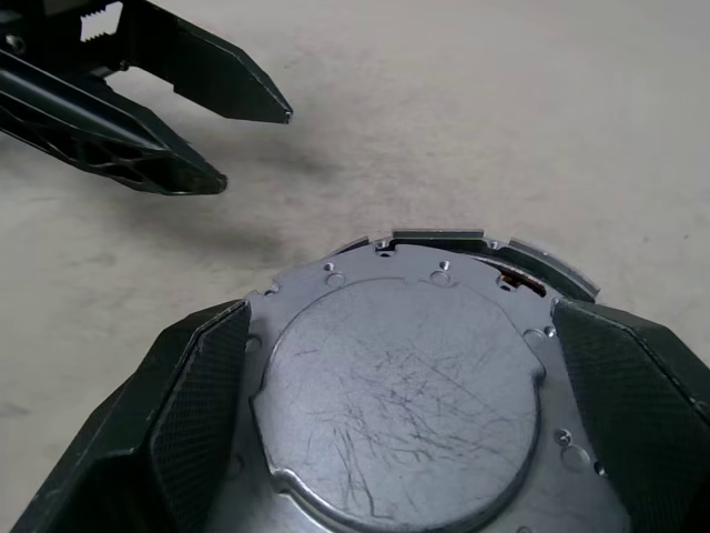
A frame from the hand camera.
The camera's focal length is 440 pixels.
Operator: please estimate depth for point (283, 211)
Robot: About 175 mm
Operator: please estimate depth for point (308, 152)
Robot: About 205 mm
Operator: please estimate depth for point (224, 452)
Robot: About 79 mm
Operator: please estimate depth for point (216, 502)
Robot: About 75 mm
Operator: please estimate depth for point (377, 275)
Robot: About 107 mm
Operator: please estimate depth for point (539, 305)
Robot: About 102 mm
